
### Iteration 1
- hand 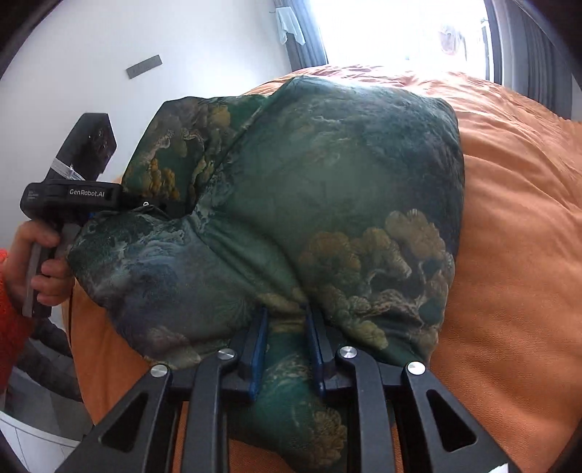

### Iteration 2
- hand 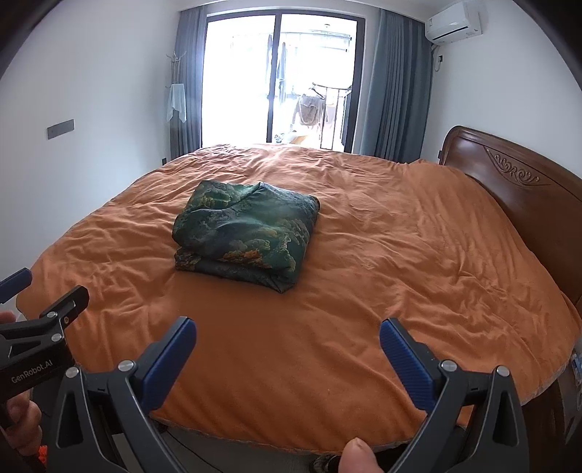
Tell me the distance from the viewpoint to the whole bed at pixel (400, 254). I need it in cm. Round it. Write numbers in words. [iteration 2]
fifty-seven centimetres
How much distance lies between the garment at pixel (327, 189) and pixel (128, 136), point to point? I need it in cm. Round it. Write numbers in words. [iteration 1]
one hundred forty-six centimetres
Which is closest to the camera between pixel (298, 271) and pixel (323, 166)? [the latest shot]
pixel (298, 271)
